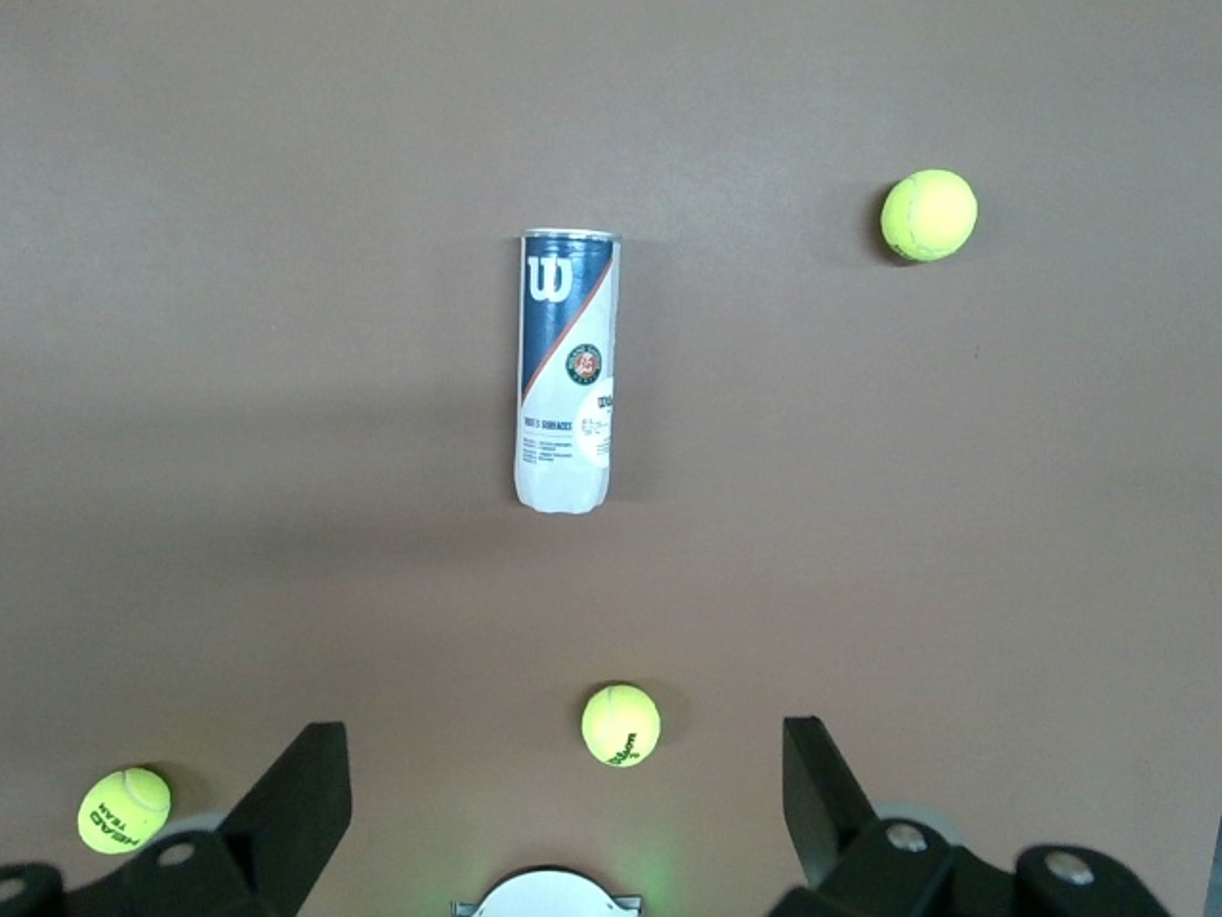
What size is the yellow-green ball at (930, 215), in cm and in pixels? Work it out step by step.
True size ~ 6.5 cm
Edge pixels: (883, 215), (976, 215)
Size in pixels = 976 - 883 = 93 px
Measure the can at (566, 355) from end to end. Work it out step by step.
True size ~ 20.5 cm
Edge pixels: (562, 510), (571, 230)
Size in pixels = sqrt((571 - 562)**2 + (510 - 230)**2) = 280 px
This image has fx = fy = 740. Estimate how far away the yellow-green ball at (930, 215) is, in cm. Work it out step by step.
Distance from the camera = focal length * true size / size in pixels = 740 * 6.5 / 93 = 51.7 cm
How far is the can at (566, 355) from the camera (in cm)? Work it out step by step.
Distance from the camera = focal length * true size / size in pixels = 740 * 20.5 / 280 = 54.2 cm
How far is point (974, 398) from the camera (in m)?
0.62
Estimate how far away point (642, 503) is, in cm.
63.6
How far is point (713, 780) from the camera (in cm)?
70.7
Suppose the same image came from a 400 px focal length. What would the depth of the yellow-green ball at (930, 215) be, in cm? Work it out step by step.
Distance from the camera = focal length * true size / size in pixels = 400 * 6.5 / 93 = 28.0 cm
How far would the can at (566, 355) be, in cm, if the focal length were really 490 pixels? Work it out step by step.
Distance from the camera = focal length * true size / size in pixels = 490 * 20.5 / 280 = 35.9 cm
